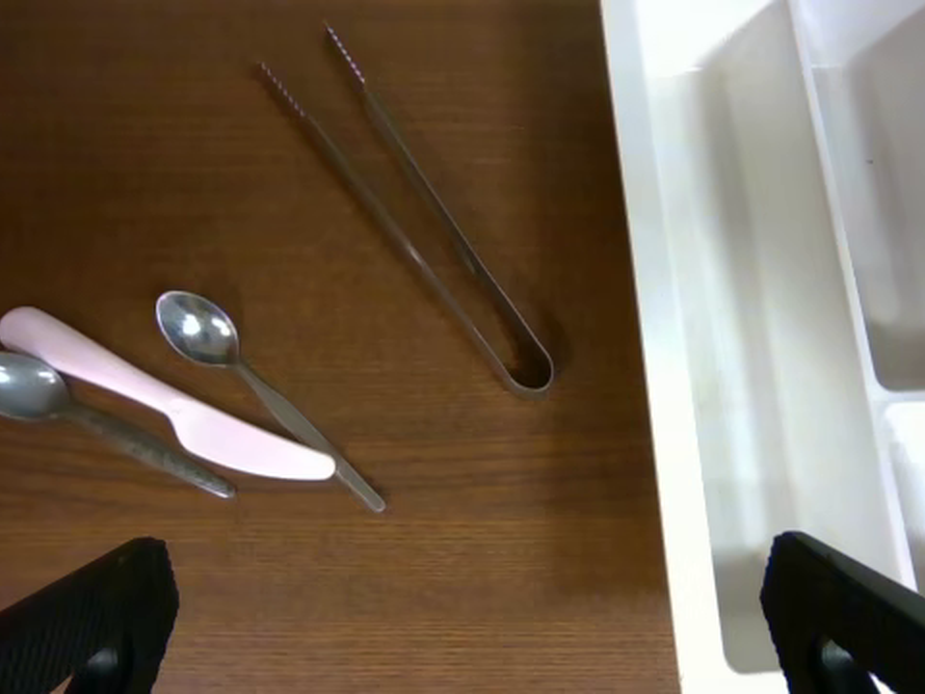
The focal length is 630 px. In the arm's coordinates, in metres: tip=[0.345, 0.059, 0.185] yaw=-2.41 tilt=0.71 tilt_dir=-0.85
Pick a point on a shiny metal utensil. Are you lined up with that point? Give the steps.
Shiny metal utensil: pixel (530, 378)
Where the gripper would land if lowered vertically: (466, 530)
Gap right in the picture ~ 0.030 m
Gap up in the picture ~ 0.070 m
Picture right, in the arm's axes = (cos(yaw), sin(yaw)) = (cos(-2.41), sin(-2.41)) = (-0.744, -0.668)
Picture up, in the arm's axes = (-sin(yaw), cos(yaw)) = (0.668, -0.744)
Move = gap right * picture right + gap up * picture up = 0.030 * (-0.744, -0.668) + 0.070 * (0.668, -0.744) = (0.024, -0.072) m
Target = tip + move = (0.345, 0.059) + (0.024, -0.072) = (0.369, -0.013) m
Length of the move = sqrt(0.024**2 + (-0.072)**2) = 0.076 m
Lined up (within 0.02 m)? 0.076 >= 0.02, so no
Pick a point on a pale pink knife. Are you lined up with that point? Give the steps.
Pale pink knife: pixel (216, 436)
Where the gripper would land if lowered vertically: (466, 530)
Gap right in the picture ~ -0.114 m
Gap up in the picture ~ 0.041 m
Picture right, in the arm's axes = (cos(yaw), sin(yaw)) = (cos(-2.41), sin(-2.41)) = (-0.744, -0.668)
Picture up, in the arm's axes = (-sin(yaw), cos(yaw)) = (0.668, -0.744)
Move = gap right * picture right + gap up * picture up = -0.114 * (-0.744, -0.668) + 0.041 * (0.668, -0.744) = (0.112, 0.046) m
Target = tip + move = (0.345, 0.059) + (0.112, 0.046) = (0.457, 0.105) m
Length of the move = sqrt(0.112**2 + 0.046**2) = 0.121 m
Lined up (within 0.02 m)? 0.121 >= 0.02, so no
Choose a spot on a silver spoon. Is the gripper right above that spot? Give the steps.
Silver spoon: pixel (195, 324)
Where the gripper would land if lowered vertically: (466, 530)
Gap right in the picture ~ -0.123 m
Gap up in the picture ~ 0.089 m
Picture right, in the arm's axes = (cos(yaw), sin(yaw)) = (cos(-2.41), sin(-2.41)) = (-0.744, -0.668)
Picture up, in the arm's axes = (-sin(yaw), cos(yaw)) = (0.668, -0.744)
Move = gap right * picture right + gap up * picture up = -0.123 * (-0.744, -0.668) + 0.089 * (0.668, -0.744) = (0.151, 0.016) m
Target = tip + move = (0.345, 0.059) + (0.151, 0.016) = (0.496, 0.075) m
Length of the move = sqrt(0.151**2 + 0.016**2) = 0.152 m
Lined up (within 0.02 m)? 0.152 >= 0.02, so no
